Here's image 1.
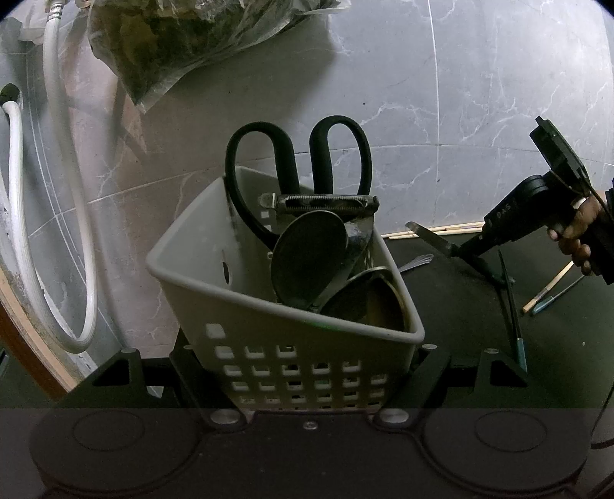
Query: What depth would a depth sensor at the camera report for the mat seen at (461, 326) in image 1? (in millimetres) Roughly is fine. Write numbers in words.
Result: two hundred sixty-three millimetres
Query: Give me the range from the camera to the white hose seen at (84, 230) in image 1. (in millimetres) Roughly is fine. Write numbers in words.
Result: three hundred eleven millimetres
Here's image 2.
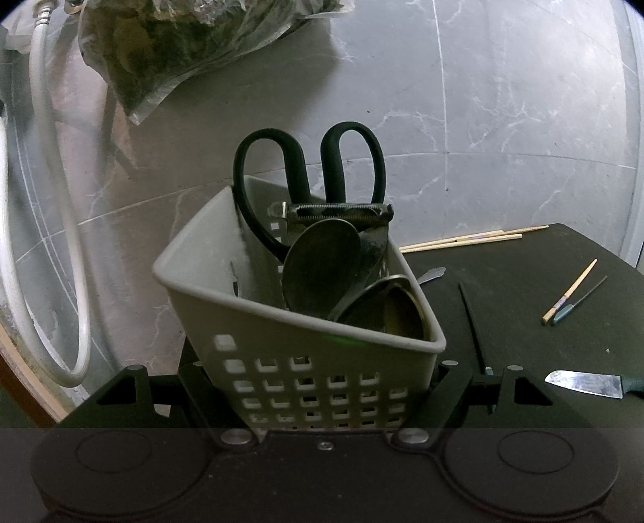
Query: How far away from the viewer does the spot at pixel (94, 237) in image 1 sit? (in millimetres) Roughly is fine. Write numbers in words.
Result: three hundred sixty-two millimetres
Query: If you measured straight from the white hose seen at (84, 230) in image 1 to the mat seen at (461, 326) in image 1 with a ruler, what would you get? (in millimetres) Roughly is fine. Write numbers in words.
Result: four hundred eighty-six millimetres
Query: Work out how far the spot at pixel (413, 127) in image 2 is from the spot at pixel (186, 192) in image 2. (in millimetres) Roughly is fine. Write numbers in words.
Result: three hundred three millimetres
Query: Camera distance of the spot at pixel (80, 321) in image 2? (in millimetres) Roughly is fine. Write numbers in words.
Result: three hundred eight millimetres
